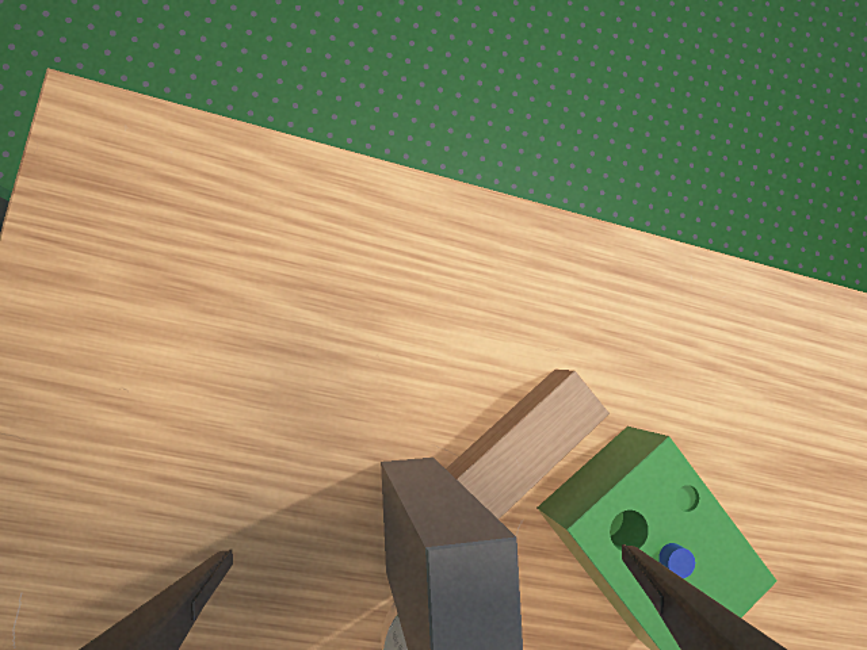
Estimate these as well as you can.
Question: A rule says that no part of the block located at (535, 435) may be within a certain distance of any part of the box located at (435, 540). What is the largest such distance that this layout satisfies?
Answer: 0.4 cm

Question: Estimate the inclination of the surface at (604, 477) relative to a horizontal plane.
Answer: 90°

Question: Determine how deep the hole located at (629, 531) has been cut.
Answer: 2.6 cm

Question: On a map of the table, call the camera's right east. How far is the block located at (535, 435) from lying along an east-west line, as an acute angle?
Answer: 40°

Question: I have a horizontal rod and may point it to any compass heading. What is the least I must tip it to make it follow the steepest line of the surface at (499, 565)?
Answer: 0°

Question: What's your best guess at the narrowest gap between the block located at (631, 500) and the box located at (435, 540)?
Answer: 5.8 cm

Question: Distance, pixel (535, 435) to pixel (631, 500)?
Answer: 5.8 cm

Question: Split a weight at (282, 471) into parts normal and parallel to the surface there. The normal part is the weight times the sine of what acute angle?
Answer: 90°

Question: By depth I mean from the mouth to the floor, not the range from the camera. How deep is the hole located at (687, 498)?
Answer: 0.3 cm

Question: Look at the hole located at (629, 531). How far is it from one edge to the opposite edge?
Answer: 2.1 cm

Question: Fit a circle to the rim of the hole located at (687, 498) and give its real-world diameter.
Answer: 1.4 cm

